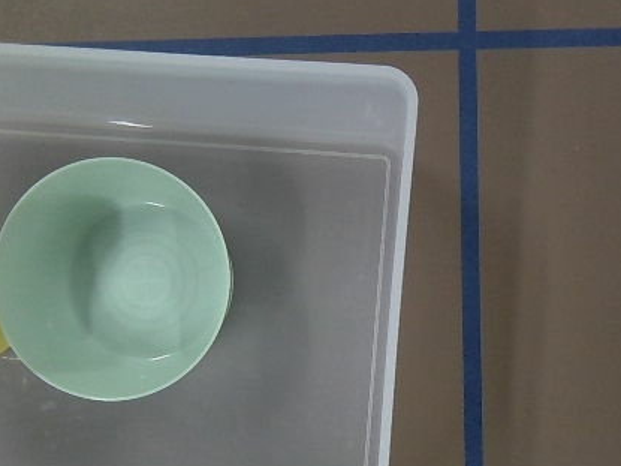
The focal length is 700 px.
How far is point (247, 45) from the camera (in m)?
0.387
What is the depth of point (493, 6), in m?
0.382
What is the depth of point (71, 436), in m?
0.388
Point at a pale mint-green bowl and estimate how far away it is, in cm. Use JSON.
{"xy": [112, 267], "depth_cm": 38.7}
